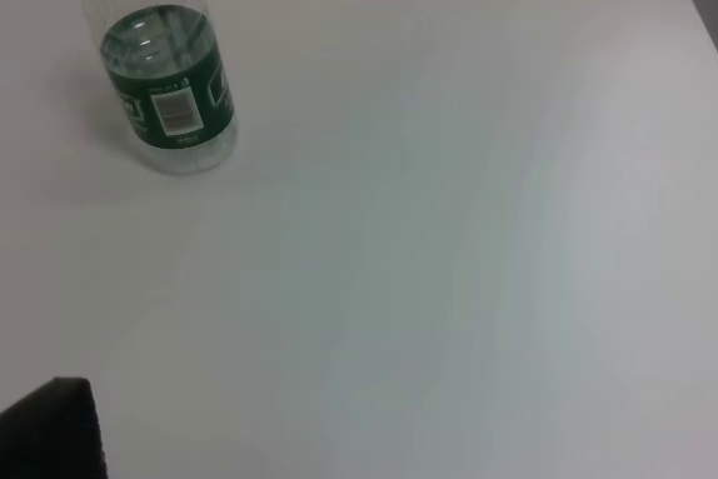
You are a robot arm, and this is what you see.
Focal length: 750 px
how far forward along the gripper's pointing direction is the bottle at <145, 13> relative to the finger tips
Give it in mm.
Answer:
Roughly 293 mm
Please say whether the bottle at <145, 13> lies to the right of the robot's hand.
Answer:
Nope
